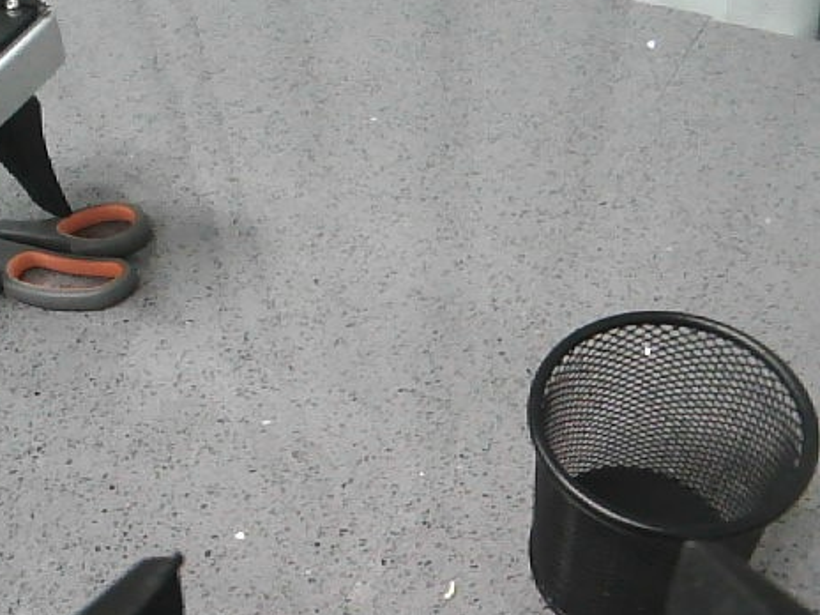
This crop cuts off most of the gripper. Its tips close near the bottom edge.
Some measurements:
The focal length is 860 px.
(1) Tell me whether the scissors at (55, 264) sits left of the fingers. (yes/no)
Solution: Yes.
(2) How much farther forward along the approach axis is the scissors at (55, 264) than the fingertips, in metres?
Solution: 0.354
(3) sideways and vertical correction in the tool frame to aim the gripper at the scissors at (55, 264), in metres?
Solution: left 0.194 / down 0.034
